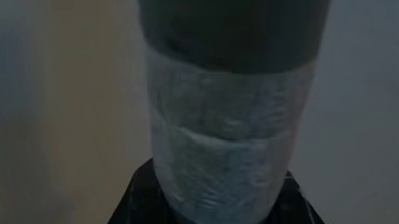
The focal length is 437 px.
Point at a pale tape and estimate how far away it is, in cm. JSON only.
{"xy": [228, 148], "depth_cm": 6.2}
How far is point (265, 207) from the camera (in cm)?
7.2
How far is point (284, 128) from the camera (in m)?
0.063
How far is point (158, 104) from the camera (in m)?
0.064
